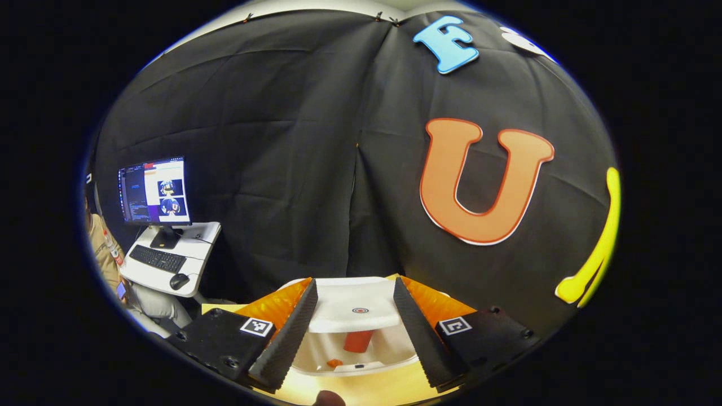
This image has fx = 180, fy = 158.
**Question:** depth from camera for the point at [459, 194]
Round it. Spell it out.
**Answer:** thirty-six centimetres

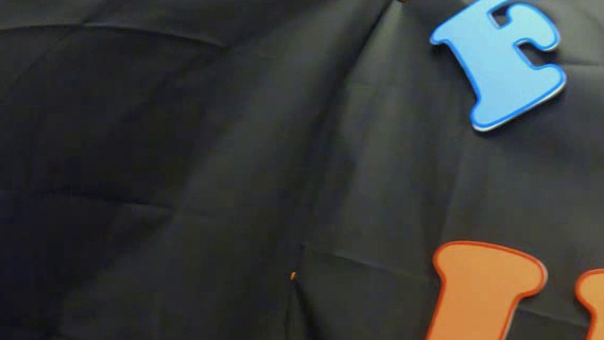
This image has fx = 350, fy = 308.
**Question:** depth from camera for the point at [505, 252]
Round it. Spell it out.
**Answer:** thirty-three centimetres

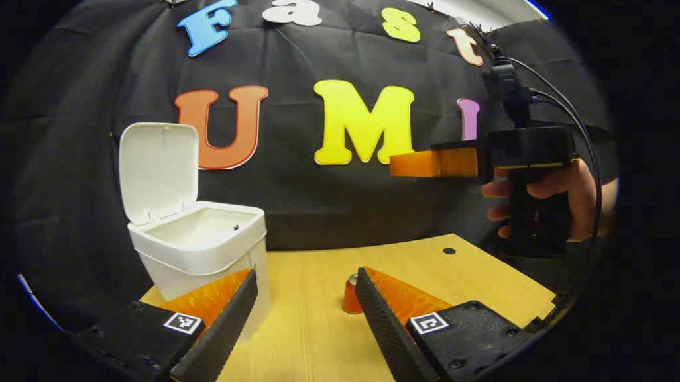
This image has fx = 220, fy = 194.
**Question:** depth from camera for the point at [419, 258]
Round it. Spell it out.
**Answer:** sixty-nine centimetres

